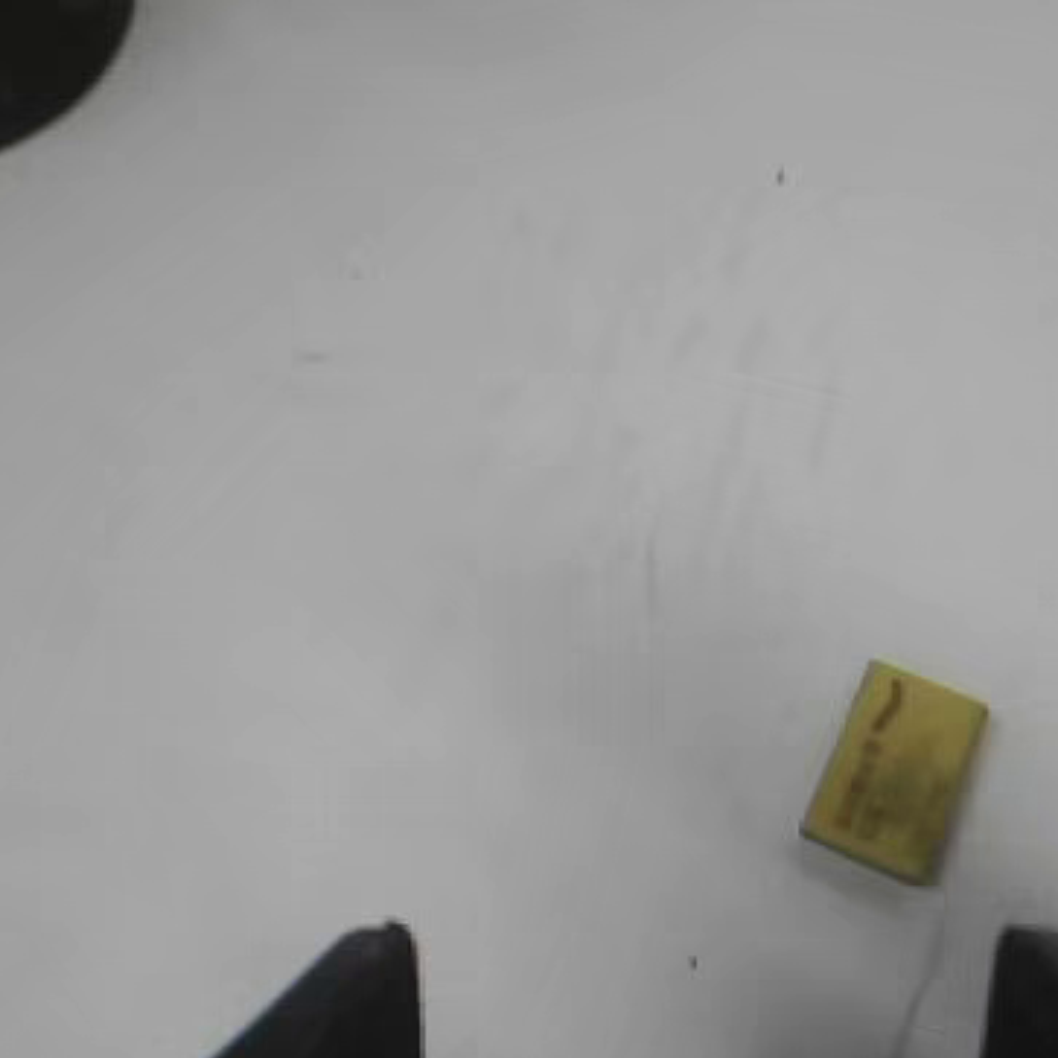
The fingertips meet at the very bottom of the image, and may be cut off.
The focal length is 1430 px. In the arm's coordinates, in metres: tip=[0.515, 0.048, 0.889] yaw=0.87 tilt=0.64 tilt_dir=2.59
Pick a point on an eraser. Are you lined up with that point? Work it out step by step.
Eraser: pixel (896, 770)
Going straight down, the gripper lands at: (760, 1027)
Offset right in the image ≈ 0.023 m
Offset up in the image ≈ 0.040 m
Image right, in the arm's axes = (cos(yaw), sin(yaw)) = (cos(0.87), sin(0.87)) = (0.645, 0.764)
Image up, in the arm's axes = (-sin(yaw), cos(yaw)) = (-0.764, 0.645)
Move = offset right × image right + offset up × image up = 0.023 × (0.645, 0.764) + 0.040 × (-0.764, 0.645) = (-0.016, 0.043) m
Goal = tip + move = (0.515, 0.048) + (-0.016, 0.043) = (0.499, 0.091) m
Length of the move = √((-0.016)² + 0.043²) = 0.046 m
Lined up (within 0.02 m)? 0.046 ≥ 0.02, so no
